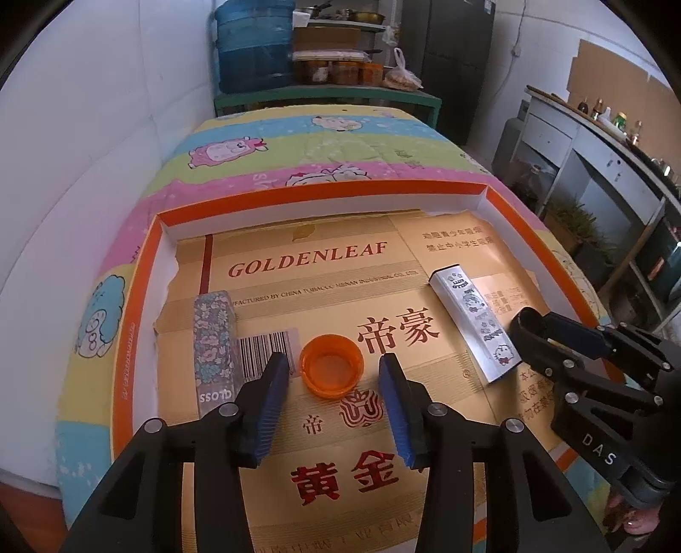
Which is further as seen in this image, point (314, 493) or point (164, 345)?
point (164, 345)

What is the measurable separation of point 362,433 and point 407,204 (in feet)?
0.60

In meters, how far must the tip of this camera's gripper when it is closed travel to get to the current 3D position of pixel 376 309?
0.04

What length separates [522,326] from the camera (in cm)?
13.9

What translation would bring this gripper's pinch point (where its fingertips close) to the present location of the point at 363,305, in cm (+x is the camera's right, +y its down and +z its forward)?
(1.7, -2.7, 2.5)

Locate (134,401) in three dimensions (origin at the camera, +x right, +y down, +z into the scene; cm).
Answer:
(-9.9, 5.4, 9.4)

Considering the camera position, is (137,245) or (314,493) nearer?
(314,493)

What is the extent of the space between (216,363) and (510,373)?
0.540ft

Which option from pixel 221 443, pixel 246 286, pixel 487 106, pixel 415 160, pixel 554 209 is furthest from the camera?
pixel 487 106

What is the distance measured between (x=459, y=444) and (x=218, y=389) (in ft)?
0.31

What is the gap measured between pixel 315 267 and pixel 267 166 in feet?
0.57

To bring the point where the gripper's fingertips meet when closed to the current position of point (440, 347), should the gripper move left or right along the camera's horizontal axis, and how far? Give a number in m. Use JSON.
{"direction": "right", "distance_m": 0.061}

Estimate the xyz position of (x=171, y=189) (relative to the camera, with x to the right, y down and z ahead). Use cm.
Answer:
(-18.8, -11.8, 24.3)

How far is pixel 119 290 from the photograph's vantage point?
154 mm

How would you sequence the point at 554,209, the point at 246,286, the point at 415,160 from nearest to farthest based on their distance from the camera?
the point at 246,286 < the point at 415,160 < the point at 554,209

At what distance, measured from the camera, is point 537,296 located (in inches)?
6.71

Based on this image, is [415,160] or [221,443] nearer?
[221,443]

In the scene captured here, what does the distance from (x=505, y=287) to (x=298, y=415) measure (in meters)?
0.17

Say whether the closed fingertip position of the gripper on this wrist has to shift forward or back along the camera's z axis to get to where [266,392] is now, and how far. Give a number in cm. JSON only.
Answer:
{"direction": "back", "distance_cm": 4.1}

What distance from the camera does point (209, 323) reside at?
11.8 centimetres

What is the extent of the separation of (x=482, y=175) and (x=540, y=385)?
310mm

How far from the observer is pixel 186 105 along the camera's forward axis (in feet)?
1.28

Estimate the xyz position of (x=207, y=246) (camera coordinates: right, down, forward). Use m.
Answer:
(-0.097, -0.034, 0.182)

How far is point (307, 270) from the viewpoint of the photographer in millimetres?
171

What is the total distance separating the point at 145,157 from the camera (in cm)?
25.9

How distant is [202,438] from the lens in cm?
6.2

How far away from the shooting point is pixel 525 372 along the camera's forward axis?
13.2cm
